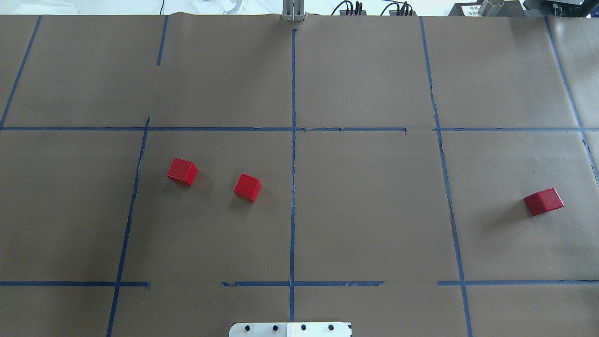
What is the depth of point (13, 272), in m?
0.76
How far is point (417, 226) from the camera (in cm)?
80.8
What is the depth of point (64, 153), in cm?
86.4
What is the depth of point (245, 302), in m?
0.74
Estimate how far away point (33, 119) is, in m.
0.90
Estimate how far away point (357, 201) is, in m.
0.83
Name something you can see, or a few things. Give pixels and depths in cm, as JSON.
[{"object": "red block from right side", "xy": [542, 202], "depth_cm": 78.3}, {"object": "aluminium frame post", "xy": [293, 10], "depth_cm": 98.9}, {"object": "steel cup", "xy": [488, 8], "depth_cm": 107.4}]
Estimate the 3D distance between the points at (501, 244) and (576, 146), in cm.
37.3
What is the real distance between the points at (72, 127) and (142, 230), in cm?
36.8
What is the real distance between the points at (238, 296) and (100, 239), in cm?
36.6
